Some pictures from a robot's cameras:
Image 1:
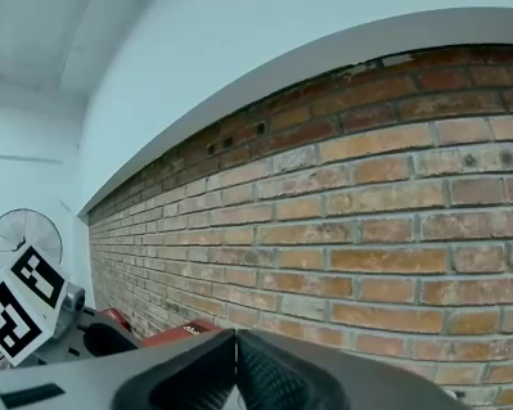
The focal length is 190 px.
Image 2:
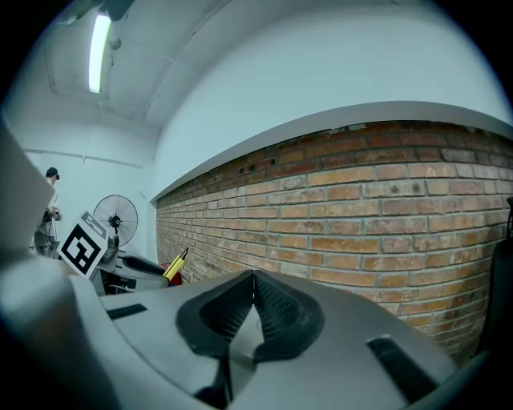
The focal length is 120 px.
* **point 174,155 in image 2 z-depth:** 0.98 metres
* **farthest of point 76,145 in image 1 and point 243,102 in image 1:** point 76,145 in image 1
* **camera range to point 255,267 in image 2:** 0.52 metres
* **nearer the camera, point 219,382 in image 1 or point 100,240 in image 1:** point 219,382 in image 1
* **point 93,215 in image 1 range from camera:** 1.63 metres
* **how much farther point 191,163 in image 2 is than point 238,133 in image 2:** 0.25 metres
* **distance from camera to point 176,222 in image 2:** 1.14 metres
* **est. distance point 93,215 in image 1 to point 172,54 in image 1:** 1.86 metres
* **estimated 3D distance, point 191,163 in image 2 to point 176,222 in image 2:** 0.75 metres
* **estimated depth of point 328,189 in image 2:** 0.38 metres
